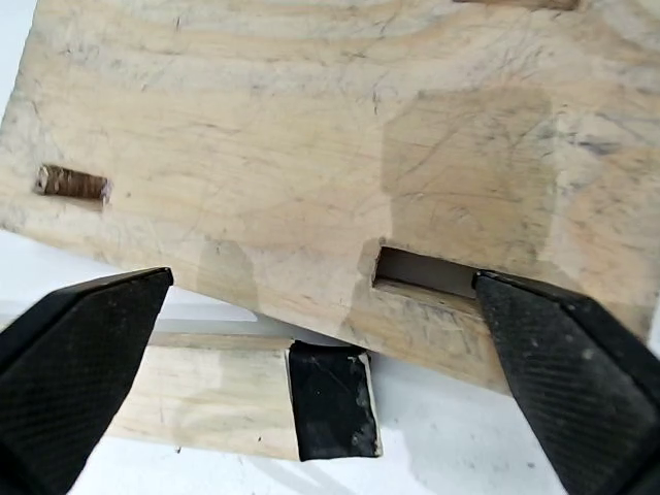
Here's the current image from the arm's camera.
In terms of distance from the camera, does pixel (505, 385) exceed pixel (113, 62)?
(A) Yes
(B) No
B
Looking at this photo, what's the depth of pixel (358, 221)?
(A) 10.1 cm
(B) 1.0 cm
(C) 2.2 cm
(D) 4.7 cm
A
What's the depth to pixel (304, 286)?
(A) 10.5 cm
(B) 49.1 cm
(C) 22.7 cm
A
